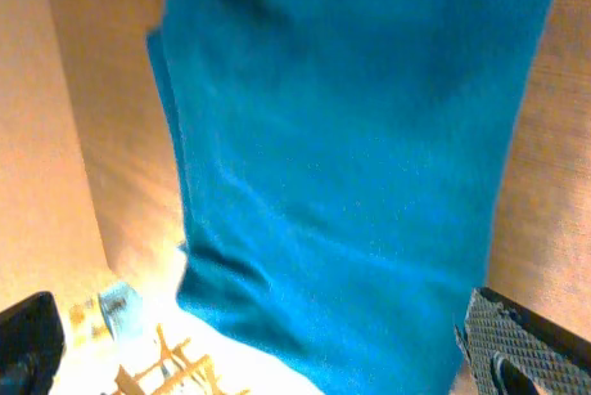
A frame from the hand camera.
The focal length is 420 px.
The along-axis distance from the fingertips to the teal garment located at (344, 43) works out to 81 millimetres.
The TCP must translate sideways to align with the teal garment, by 28 millimetres right.
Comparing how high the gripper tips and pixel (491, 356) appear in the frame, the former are higher.
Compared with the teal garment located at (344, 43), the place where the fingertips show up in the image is lower.
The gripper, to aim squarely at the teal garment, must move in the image up.
